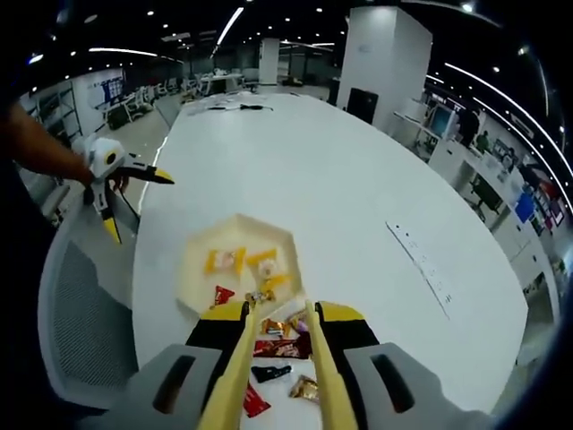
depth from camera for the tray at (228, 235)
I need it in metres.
0.353 metres
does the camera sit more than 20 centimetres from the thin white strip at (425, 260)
yes
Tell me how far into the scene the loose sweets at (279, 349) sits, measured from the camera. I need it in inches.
8.6 inches
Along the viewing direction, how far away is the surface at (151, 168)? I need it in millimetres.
309 millimetres
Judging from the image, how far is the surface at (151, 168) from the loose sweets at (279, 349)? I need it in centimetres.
39.8 centimetres
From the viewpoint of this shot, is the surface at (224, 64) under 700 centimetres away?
yes
